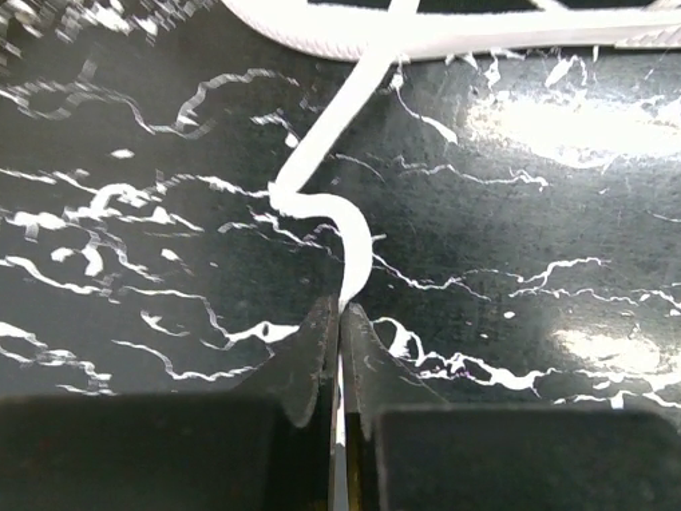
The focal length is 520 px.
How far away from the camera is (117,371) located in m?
0.295

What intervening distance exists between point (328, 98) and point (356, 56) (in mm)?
25

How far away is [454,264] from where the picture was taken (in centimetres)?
24.4

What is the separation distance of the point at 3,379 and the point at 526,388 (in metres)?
0.299

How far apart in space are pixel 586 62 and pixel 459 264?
10.4 centimetres

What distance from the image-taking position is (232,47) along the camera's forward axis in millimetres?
257

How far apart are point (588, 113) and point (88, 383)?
29.6 cm

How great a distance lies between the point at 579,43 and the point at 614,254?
0.092 m

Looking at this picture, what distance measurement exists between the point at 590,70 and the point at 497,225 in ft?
0.254

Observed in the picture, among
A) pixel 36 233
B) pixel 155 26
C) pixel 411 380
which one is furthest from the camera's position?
pixel 36 233

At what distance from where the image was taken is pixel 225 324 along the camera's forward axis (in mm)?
276

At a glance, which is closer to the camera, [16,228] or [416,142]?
[416,142]

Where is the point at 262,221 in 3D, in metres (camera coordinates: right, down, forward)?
(-0.039, -0.017, 0.264)

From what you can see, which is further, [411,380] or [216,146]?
[216,146]

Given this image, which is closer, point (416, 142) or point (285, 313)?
point (416, 142)

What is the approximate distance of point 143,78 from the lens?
270 mm

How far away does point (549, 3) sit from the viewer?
0.181 meters

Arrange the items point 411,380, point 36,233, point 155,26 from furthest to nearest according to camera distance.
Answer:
point 36,233 > point 155,26 > point 411,380

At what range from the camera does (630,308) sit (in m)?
0.228

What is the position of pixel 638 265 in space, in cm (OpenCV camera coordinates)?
(13.1, 0.4, 22.5)

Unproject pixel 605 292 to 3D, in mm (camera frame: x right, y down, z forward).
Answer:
(118, 16, 230)

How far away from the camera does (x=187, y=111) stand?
26.7cm

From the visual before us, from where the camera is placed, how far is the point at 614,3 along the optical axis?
0.173 metres
